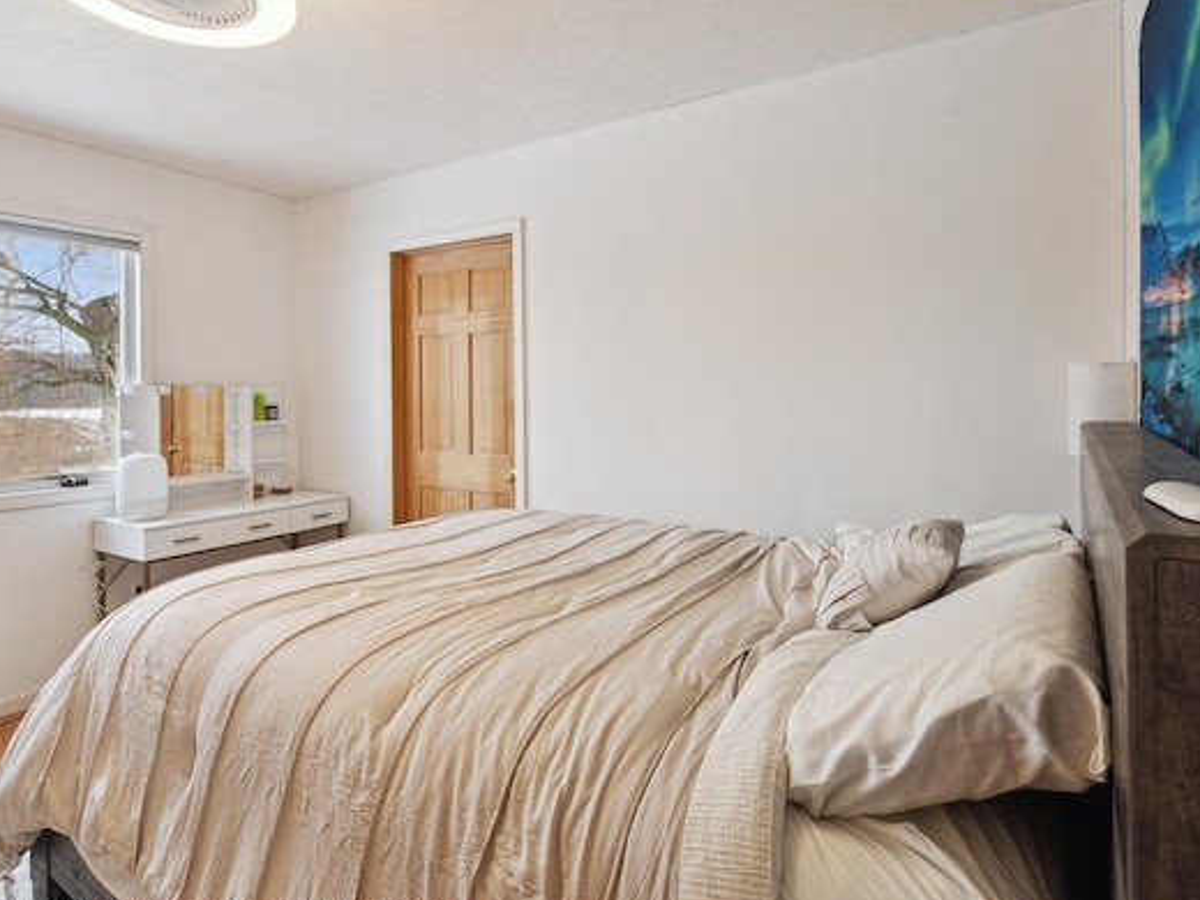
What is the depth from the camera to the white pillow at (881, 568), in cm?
147.1
